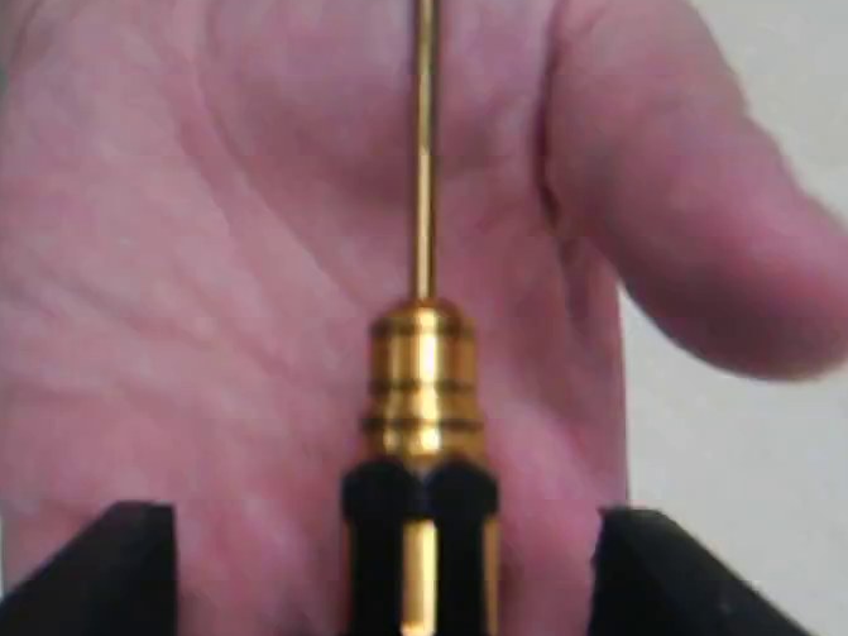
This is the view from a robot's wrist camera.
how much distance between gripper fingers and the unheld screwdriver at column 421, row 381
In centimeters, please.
2.3 cm
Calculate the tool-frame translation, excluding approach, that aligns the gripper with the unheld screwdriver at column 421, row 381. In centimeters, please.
right 0.4 cm, then up 2.1 cm
